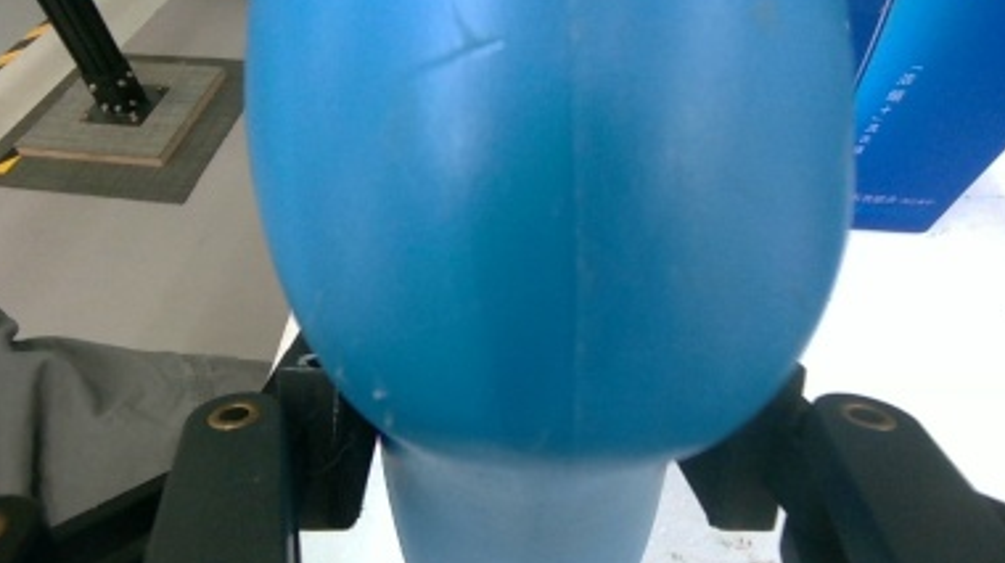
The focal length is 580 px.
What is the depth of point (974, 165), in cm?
31.3
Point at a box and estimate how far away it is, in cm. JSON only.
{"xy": [932, 11], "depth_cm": 25.3}
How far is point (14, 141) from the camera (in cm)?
156.5
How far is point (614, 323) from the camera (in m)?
0.052
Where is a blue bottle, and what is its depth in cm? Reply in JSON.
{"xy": [551, 136], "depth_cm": 4.5}
